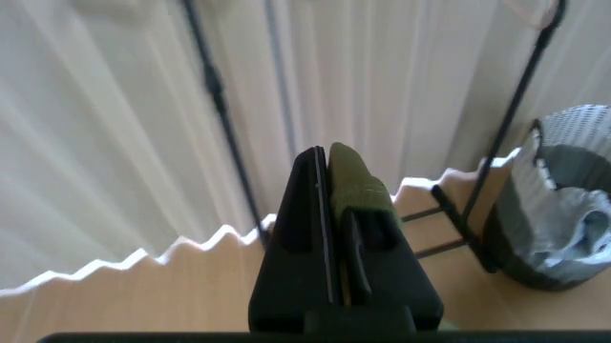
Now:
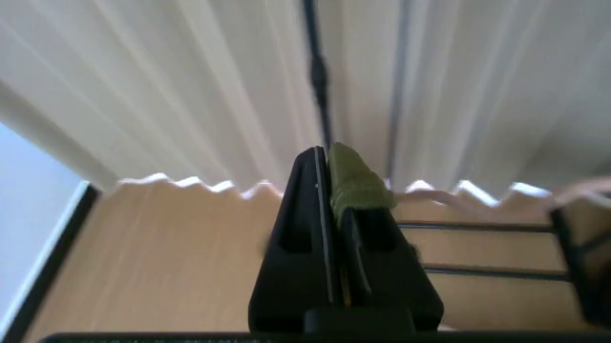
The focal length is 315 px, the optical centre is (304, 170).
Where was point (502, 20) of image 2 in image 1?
[347, 39]
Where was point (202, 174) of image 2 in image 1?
[108, 252]
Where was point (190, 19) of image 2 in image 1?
[71, 73]
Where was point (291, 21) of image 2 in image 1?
[178, 59]
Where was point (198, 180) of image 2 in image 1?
[101, 263]
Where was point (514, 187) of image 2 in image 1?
[402, 183]
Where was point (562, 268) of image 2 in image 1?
[458, 235]
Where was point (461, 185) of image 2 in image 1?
hidden
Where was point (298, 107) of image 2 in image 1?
[200, 146]
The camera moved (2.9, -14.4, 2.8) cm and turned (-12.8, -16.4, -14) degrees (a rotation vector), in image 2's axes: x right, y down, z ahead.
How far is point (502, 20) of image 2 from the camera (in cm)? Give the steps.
Match in image 1: (347, 39)
Lens distortion: small
Without the rotation = (347, 39) rotated by (12.8, 16.4, 14) degrees = (508, -43)
Disparity in y = -43 - 20 = -63 px
Pixels from centre = -43 - 170 = -213 px
Depth = (focal length * move down - pixels from centre * move ahead) / disparity = (315 * (-14.4) - (-213) * 2.8) / (-63) = (-4536 - (-596.4)) / (-63) = -3939.6 / (-63) = 62.5 cm
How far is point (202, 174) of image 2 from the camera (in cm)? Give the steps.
Match in image 1: (108, 252)
Lens distortion: small
Without the rotation = (108, 252) rotated by (12.8, 16.4, 14) degrees = (215, 142)
Disparity in y = 142 - 174 = -32 px
Pixels from centre = 142 - 170 = -28 px
Depth = (focal length * move down - pixels from centre * move ahead) / disparity = (315 * (-14.4) - (-28) * 2.8) / (-32) = (-4536 - (-78.4)) / (-32) = -4457.6 / (-32) = 139.3 cm
